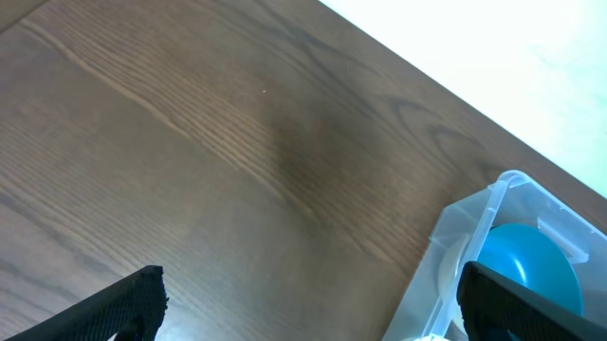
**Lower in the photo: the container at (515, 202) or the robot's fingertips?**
The robot's fingertips

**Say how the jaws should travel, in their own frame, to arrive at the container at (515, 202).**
28.3 centimeters right, 14.7 centimeters down and 28.1 centimeters forward

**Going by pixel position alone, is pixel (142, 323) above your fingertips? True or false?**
False

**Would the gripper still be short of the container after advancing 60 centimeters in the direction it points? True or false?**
False

